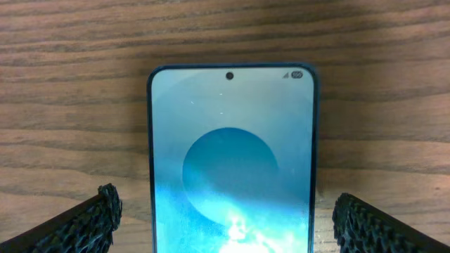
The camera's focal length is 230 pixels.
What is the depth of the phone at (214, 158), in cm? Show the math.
Real size: about 7.4 cm
Opposite edges: (150, 158), (316, 158)
Size in pixels = 316 - 150 = 166 px
Depth = focal length * real size / size in pixels = 230 * 7.4 / 166 = 10.3 cm
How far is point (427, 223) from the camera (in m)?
0.11
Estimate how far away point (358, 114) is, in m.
0.10
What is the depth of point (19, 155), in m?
0.12
